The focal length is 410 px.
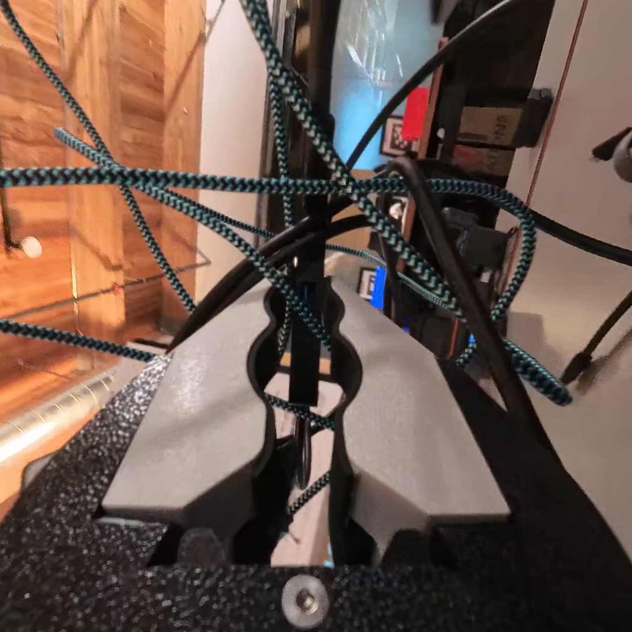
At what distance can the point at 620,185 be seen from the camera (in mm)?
266

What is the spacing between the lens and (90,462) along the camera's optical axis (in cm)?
6.9

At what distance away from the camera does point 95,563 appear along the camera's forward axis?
0.181ft

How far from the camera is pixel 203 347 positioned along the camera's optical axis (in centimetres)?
9.7

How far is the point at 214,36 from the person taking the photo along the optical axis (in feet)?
12.46

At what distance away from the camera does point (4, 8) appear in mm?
223

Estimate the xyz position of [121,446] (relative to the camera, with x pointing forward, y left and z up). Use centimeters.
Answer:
(7.2, 3.6, -2.4)

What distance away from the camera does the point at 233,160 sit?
4.06 meters

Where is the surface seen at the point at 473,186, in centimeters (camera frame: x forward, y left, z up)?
(13.6, -5.2, 4.2)

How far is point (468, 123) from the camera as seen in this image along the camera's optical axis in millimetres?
3664

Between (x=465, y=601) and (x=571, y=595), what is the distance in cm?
1.6

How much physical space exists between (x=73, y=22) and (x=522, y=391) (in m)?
3.73

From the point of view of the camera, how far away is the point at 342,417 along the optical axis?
79mm

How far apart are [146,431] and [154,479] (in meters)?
0.01

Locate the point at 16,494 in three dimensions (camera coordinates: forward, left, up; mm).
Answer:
(2420, 1852, -1105)

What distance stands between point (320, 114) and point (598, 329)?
0.776 ft
